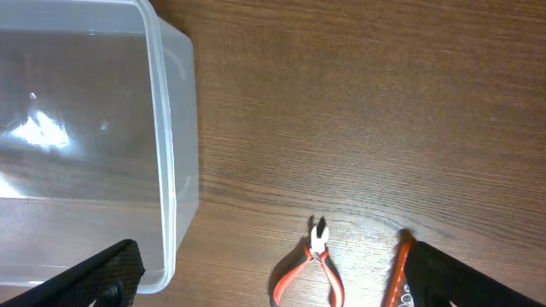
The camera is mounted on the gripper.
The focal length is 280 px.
Which side would I find the container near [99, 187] on relative to my fingers, left or right? Use a full sentence.
Aligning the TCP with the container requires a shift to the left.
If the hand keeps moving straight where it points, how far until the fingertips are level with the container in cm? Use a full sentence.
The along-axis distance from the fingertips to the container works out to 16.2 centimeters.
Give the distance from the end effector fingertips to the pliers. Give it in cm. Use a full sentence.
Measured at the fingertips, my distance to the pliers is 19.5 centimeters.
